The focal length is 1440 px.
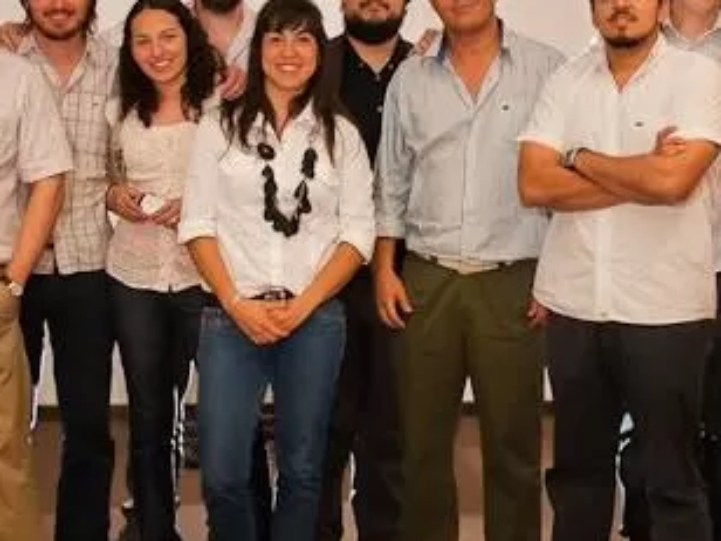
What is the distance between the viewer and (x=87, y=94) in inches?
150

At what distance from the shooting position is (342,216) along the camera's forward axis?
343 centimetres

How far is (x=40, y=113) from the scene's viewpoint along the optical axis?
3570 mm

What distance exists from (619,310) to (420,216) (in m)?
0.66

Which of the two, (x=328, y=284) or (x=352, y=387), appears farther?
(x=352, y=387)

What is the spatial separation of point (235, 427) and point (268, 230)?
0.47 m

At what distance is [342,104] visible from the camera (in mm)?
3676

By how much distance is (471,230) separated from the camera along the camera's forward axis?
3.61m

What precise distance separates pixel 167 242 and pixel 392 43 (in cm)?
87

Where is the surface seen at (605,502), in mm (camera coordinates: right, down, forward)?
(587, 556, 3467)

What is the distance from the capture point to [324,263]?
3.40 meters

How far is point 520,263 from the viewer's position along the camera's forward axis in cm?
365

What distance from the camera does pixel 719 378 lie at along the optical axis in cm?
378

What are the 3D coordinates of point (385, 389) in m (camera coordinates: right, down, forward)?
(0.07, 0.33, 4.04)

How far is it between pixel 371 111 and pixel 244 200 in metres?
0.68

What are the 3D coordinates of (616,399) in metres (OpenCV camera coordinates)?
(0.61, 0.30, 3.41)

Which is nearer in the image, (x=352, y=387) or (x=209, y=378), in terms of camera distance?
(x=209, y=378)

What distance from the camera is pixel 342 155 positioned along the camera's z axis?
11.2 ft

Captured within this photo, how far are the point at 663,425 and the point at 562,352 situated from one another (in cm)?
29

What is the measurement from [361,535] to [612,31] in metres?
1.82
